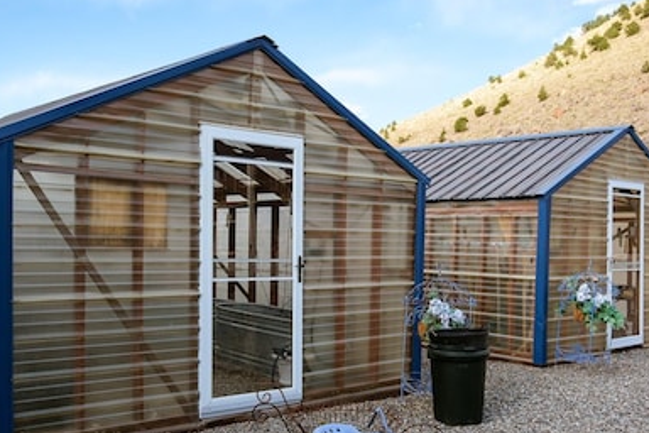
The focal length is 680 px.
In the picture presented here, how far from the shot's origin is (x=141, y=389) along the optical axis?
18.0 ft

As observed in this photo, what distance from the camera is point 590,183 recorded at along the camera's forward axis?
10.3 m

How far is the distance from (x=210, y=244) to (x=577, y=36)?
47316mm

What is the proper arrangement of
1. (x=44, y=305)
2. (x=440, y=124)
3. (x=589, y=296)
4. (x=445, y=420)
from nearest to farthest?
1. (x=44, y=305)
2. (x=445, y=420)
3. (x=589, y=296)
4. (x=440, y=124)

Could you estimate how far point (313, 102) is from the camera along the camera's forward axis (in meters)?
6.83

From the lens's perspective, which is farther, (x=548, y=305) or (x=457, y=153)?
(x=457, y=153)

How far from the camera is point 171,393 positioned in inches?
223

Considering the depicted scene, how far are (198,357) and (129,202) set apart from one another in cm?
146

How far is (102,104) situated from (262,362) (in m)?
4.03

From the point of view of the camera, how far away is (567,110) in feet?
115

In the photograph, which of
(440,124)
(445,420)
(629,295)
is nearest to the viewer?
(445,420)

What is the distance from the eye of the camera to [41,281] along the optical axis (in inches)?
196

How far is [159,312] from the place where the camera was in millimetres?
5566

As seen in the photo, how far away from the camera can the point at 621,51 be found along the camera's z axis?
3894 cm

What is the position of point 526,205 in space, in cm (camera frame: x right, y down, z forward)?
(282, -14, 962)

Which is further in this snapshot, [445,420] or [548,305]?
[548,305]

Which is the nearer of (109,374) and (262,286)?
(109,374)

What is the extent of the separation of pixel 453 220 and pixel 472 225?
0.33 m

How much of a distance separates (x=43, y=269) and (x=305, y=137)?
283 cm

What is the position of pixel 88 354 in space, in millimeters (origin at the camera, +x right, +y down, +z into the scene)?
(-1831, 1069, 5165)

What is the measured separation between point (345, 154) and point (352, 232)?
80 centimetres

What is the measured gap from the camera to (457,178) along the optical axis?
11.1 metres

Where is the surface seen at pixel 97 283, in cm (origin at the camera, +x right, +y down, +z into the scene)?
(-178, 52, 523)
